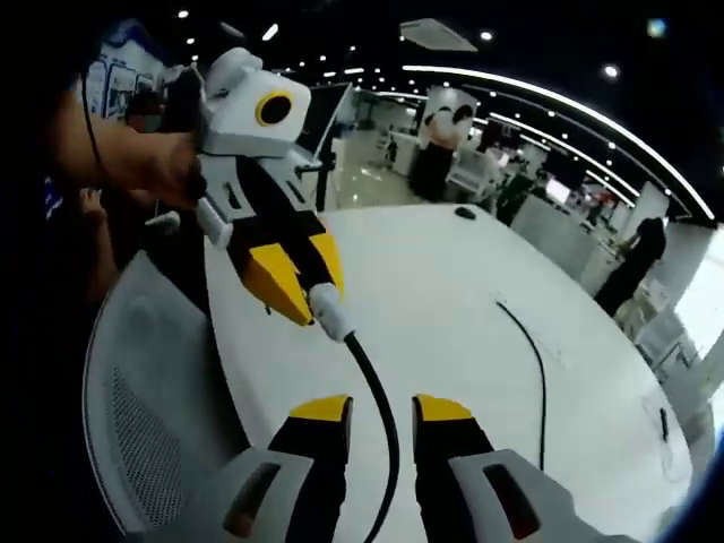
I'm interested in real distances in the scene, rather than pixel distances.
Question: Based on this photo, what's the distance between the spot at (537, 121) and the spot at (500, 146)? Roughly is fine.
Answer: Approx. 295 centimeters

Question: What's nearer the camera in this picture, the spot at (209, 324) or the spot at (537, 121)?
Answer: The spot at (209, 324)

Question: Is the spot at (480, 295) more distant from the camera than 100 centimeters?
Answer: No

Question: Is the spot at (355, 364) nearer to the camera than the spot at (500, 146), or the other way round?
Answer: The spot at (355, 364)

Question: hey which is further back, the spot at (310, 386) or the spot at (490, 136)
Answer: The spot at (490, 136)

